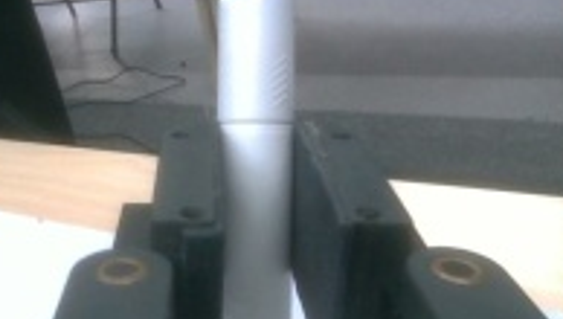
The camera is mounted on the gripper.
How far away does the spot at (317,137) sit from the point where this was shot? 9 cm
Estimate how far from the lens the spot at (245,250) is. 9 cm
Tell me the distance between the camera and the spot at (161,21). 235 cm
